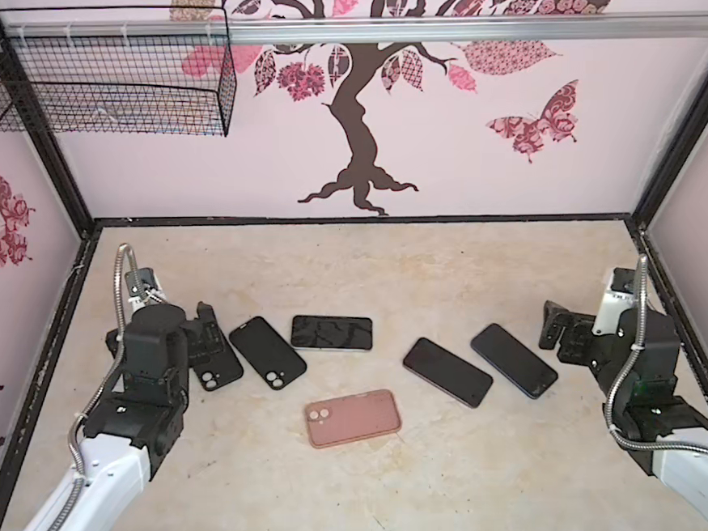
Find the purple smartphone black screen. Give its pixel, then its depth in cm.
(460, 379), 99.7 cm
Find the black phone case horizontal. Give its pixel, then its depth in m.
(362, 333), 1.060 m
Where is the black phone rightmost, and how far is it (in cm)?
(493, 343), 103.6 cm
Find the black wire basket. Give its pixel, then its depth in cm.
(24, 82), 97.5 cm
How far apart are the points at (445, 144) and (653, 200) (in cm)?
45.4
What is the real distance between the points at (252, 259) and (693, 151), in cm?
87.1
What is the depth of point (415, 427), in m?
0.945
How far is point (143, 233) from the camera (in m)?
1.254
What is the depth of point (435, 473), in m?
0.894
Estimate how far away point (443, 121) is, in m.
1.121
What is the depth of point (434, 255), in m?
1.180
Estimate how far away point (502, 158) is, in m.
1.185
